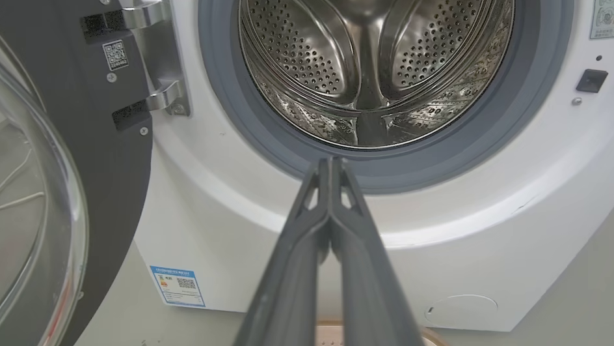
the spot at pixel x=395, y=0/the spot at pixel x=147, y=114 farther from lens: spot at pixel x=395, y=0
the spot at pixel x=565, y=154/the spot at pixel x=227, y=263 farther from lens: spot at pixel x=227, y=263
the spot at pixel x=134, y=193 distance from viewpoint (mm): 323
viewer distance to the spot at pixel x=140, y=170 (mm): 319
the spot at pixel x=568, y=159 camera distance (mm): 325
